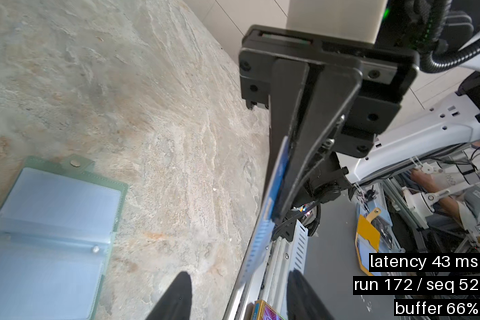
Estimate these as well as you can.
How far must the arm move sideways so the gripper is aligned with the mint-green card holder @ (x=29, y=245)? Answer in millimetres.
left by 189
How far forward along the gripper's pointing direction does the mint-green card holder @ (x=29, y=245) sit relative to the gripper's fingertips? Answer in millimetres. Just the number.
92
